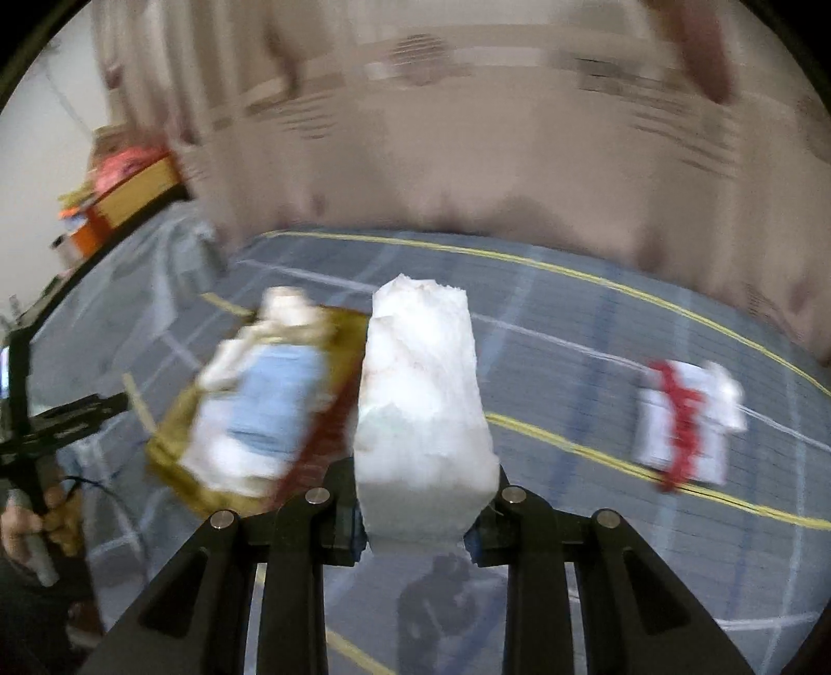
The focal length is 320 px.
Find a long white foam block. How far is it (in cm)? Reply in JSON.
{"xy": [425, 460], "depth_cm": 6.8}
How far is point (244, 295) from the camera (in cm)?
47.2
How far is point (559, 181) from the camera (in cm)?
31.7
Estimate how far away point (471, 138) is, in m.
0.330
